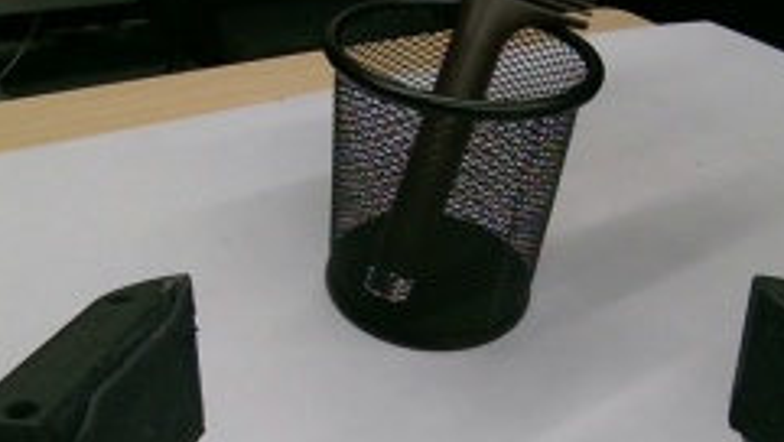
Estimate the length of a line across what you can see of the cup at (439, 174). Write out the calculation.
Actual span ≈ 7.4 cm
Opposite edges: (336, 149), (551, 202)
Span in pixels = sqrt((551 - 336)^2 + (202 - 149)^2) = 221 px
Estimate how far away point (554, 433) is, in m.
0.239
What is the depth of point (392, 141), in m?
0.212
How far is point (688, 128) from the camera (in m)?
0.426
